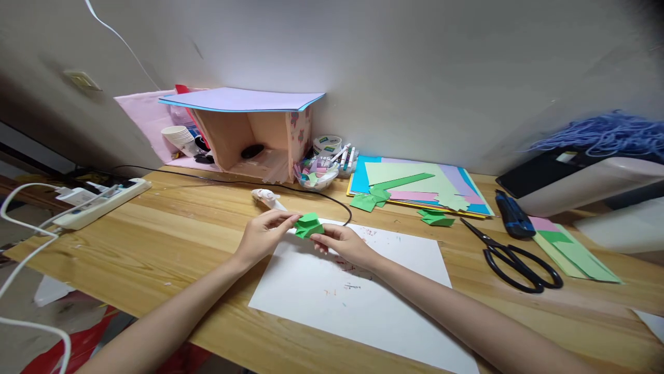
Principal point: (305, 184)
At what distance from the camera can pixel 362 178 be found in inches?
17.80

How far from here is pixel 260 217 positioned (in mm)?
261

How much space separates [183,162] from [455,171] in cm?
83.8

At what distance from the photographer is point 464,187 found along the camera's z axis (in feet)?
1.372

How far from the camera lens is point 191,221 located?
371 millimetres

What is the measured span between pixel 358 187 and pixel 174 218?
0.450 meters

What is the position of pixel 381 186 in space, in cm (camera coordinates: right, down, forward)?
(19.5, 0.8, 42.1)

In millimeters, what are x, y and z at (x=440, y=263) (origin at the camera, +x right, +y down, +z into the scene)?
(240, 189, 292)

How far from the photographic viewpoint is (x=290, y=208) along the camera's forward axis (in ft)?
1.286

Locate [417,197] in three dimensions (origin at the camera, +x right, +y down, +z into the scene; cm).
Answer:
(26.7, 4.3, 39.0)

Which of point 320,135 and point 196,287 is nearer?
point 196,287

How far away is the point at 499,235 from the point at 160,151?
0.915 m

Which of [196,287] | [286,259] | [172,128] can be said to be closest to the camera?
[196,287]

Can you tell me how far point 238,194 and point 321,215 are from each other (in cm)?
23.1

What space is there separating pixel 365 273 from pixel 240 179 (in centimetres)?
41.7

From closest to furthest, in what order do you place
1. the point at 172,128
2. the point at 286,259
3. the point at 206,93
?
the point at 286,259, the point at 206,93, the point at 172,128

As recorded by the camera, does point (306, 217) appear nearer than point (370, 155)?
Yes

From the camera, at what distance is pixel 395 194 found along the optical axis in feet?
1.308

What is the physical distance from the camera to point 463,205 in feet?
1.214

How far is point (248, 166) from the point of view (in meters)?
0.516

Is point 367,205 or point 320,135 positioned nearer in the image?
point 367,205

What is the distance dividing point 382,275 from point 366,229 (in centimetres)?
10.9

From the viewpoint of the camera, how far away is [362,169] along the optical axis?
1.586ft
